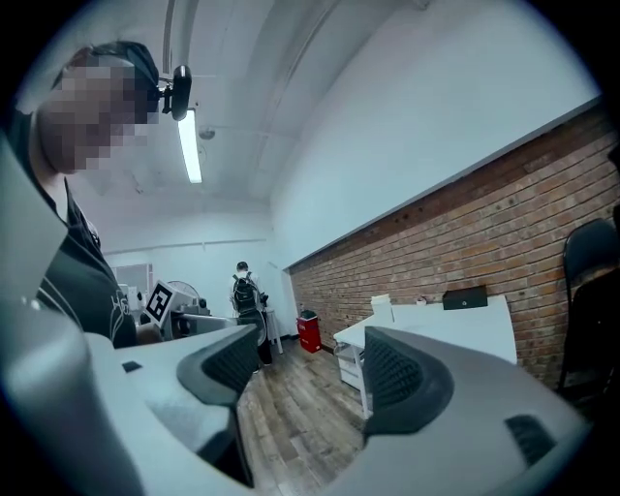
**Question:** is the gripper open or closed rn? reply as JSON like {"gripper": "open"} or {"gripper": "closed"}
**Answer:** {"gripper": "open"}

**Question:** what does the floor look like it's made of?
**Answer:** wood planks or wood-look flooring

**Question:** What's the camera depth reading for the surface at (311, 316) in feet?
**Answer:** 6.7

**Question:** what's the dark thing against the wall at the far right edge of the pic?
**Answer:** a black chair

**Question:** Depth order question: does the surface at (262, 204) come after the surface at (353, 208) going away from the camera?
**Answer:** yes

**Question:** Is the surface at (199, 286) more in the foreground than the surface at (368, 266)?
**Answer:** no

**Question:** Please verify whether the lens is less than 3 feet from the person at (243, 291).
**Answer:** no

